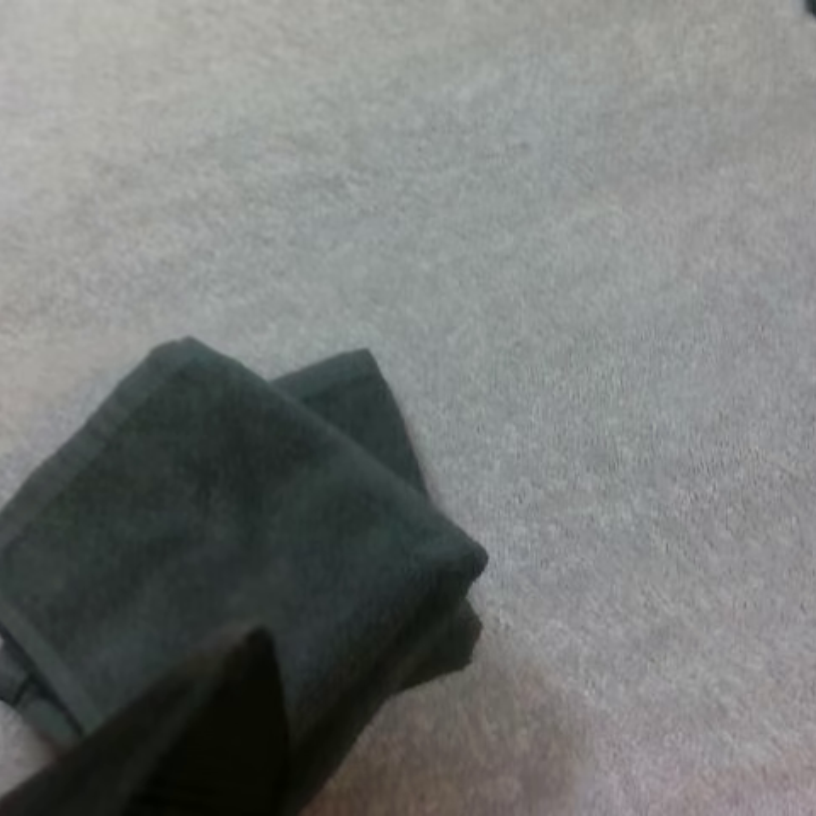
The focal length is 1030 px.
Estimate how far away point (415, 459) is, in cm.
43.6
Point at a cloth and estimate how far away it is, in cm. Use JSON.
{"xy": [204, 505], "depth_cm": 39.8}
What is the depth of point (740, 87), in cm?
53.2
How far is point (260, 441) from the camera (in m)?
0.405
